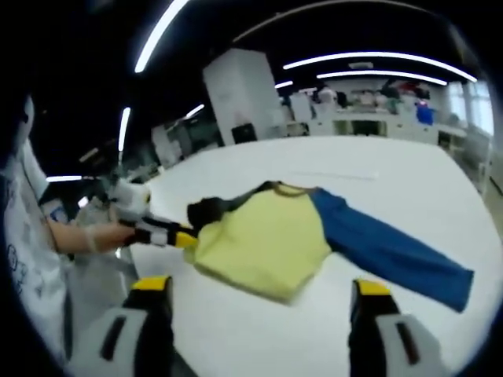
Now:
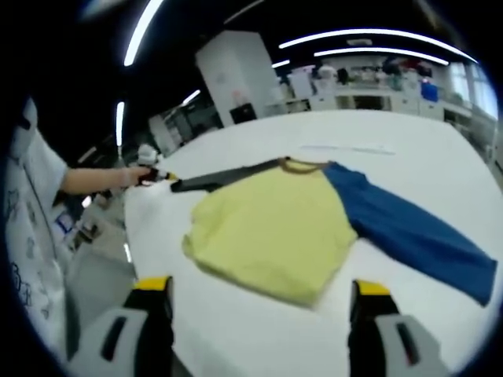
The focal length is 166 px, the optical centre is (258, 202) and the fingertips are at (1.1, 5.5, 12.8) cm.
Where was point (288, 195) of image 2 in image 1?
[277, 214]
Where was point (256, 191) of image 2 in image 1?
[251, 210]
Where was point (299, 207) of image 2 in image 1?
[285, 225]
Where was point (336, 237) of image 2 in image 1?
[313, 250]
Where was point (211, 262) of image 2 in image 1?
[208, 266]
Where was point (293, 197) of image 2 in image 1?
[281, 216]
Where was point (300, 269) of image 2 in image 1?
[281, 273]
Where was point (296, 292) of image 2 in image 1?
[278, 291]
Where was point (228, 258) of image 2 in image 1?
[224, 263]
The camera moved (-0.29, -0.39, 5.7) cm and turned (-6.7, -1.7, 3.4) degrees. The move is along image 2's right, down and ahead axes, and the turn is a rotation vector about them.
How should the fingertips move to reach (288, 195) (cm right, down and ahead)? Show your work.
Match in image 1: (277, 214)
Lens distortion: small
With the camera's turn undone = (277, 214) rotated by (6.7, 1.7, -3.4) degrees = (282, 193)
Disparity in x = 282 - 288 = -6 px, too small to triangulate
Depth: about 31.8 cm
Right of the camera: about 5.9 cm
Down from the camera: about -1.4 cm
From the fingertips = (right, down, depth) - fingertips = (5.9, -1.4, 31.8) - (1.1, 5.5, 12.8) = (4.8, -6.9, 19.0) cm
Between the fingers? no
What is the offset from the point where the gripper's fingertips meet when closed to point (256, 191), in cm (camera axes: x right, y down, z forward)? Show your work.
Match in image 1: (251, 210)
Lens distortion: small
With the camera's turn undone = (251, 210) rotated by (6.7, 1.7, -3.4) degrees = (256, 191)
Disparity in x = 256 - 256 = 0 px, too small to triangulate
Depth: about 36.4 cm
Right of the camera = (x - centre x) * depth / focal length = (256 - 258) * 36.4 / 166 = -0.4 cm
Down from the camera = (y - centre y) * depth / focal length = (191 - 202) * 36.4 / 166 = -2.4 cm
From the fingertips = (right, down, depth) - fingertips = (-0.4, -2.4, 36.4) - (1.1, 5.5, 12.8) = (-1.5, -7.9, 23.6) cm
Between the fingers? no
